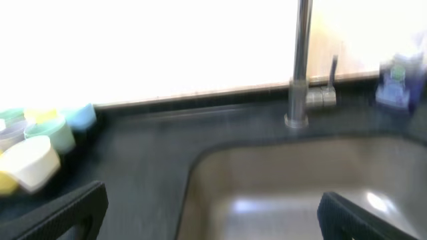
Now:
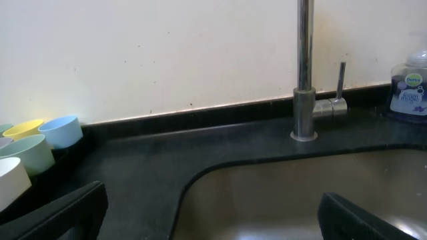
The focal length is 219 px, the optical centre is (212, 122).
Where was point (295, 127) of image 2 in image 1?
[289, 114]
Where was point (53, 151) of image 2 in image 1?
[73, 132]
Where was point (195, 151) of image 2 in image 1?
[200, 133]
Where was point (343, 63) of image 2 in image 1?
[335, 61]
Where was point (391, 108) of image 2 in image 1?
[377, 96]
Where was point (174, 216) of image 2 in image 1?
[184, 189]
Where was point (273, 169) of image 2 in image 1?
[267, 151]
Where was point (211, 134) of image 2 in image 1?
[213, 117]
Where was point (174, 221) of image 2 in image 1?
[184, 193]
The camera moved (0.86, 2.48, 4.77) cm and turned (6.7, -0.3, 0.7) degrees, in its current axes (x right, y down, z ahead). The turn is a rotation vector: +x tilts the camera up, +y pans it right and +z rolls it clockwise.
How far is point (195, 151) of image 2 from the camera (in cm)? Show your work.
Same point in image 1: (200, 133)
Lens distortion: small
Corrected for the turn = (200, 133) rotated by (-6.7, 0.3, -0.7) degrees = (201, 159)
Shift in y = 159 - 151 = 8 px, too small to triangulate
Depth ~ 42.8 cm
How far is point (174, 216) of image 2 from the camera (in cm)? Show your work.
Same point in image 1: (184, 189)
Lens distortion: small
Corrected for the turn = (184, 189) rotated by (-6.7, 0.3, -0.7) degrees = (185, 218)
Shift in x = 185 - 174 = 11 px
Pixels from centre = 185 - 212 = -27 px
Depth = (focal length * move right - pixels from centre * move ahead) / shift = (219 * 0.86 - (-27) * 4.77) / 11 = (188.34 - (-128.79)) / 11 = 317.13 / 11 = 28.8 cm
